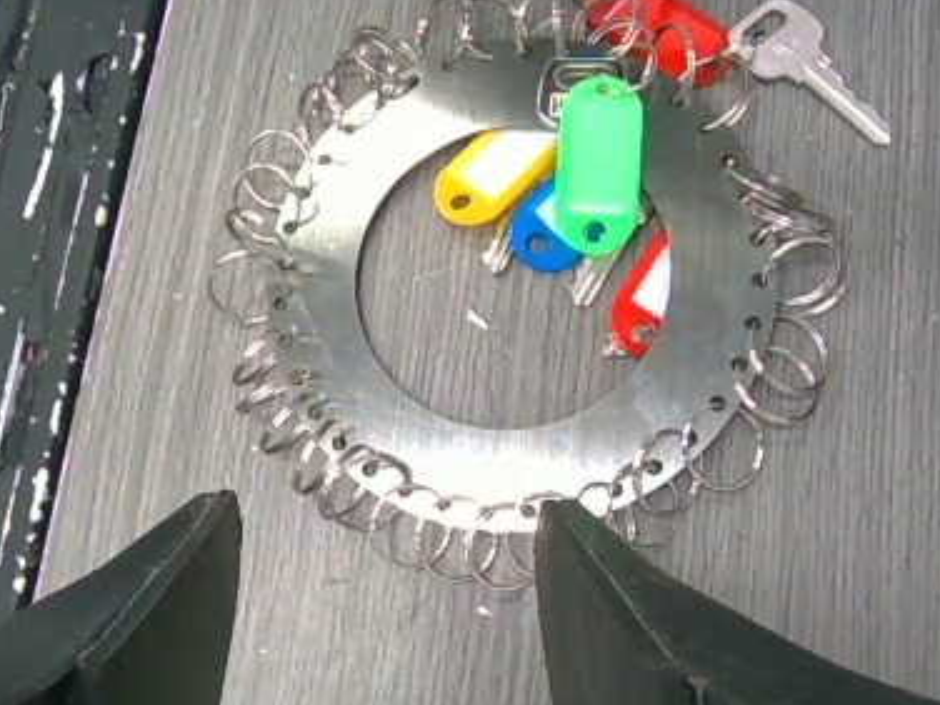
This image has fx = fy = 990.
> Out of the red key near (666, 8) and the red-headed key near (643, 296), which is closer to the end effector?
the red-headed key
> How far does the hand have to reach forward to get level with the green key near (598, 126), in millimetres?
145 mm
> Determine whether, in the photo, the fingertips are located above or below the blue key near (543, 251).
below
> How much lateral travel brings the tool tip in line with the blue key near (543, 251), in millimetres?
right: 42 mm
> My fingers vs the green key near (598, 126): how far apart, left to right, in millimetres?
right: 56 mm
